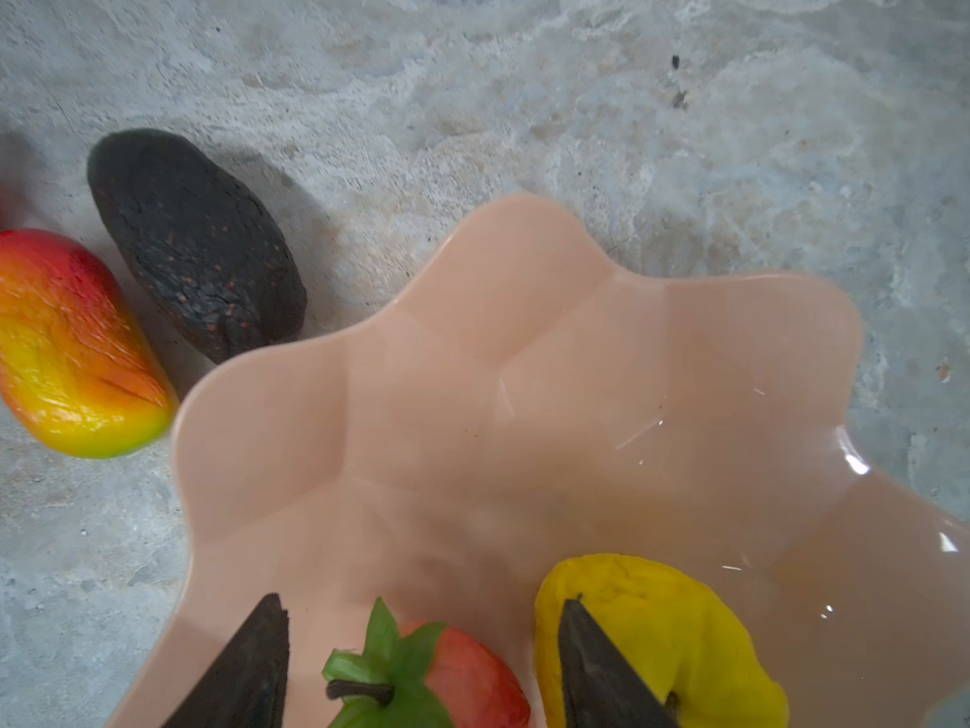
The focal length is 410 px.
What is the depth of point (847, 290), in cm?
19.3
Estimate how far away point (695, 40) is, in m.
0.199
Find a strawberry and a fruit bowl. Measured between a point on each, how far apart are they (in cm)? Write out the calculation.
Strawberry: at (428, 678), depth ≈ 10.7 cm
Fruit bowl: at (561, 405), depth ≈ 16.1 cm
Offset in the image plane ≈ 8.1 cm
Depth offset = 16.1 − 10.7 = 5.4 cm
Straight-line distance = √(offset in the image plane² + depth offset²) = √(8.1² + 5.4²) = 9.7 cm
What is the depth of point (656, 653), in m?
0.098
